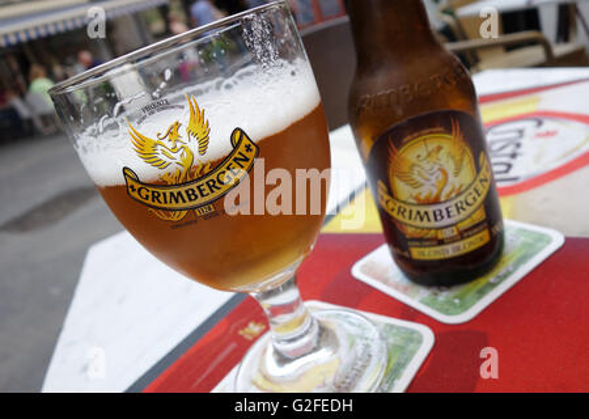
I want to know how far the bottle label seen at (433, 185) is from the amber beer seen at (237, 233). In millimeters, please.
94 millimeters

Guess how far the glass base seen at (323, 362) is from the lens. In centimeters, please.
Roughly 35.5 centimeters from the viewpoint.

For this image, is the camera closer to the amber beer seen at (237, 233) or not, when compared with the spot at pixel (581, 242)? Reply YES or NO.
YES

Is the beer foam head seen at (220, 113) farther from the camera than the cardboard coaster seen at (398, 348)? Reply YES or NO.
NO

